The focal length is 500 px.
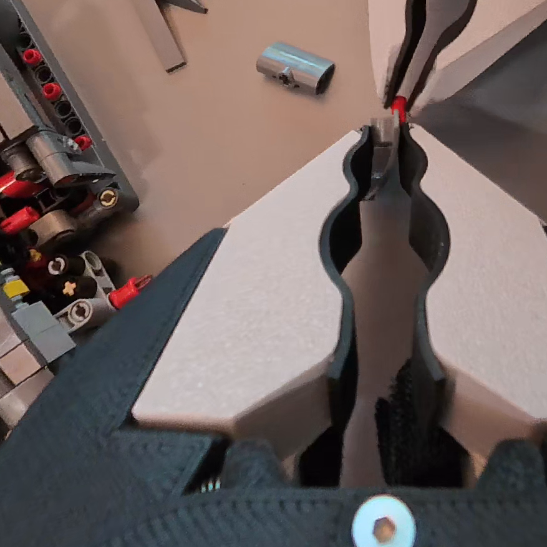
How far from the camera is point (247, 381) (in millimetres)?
74

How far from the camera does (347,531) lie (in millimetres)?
55

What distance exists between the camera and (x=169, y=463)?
0.068 m

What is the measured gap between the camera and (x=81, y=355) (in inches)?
3.24

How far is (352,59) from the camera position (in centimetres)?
17.0

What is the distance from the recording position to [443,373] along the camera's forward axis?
0.225 feet

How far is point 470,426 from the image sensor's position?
0.229 feet

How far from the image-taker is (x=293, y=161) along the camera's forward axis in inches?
6.96

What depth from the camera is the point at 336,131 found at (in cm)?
17.2
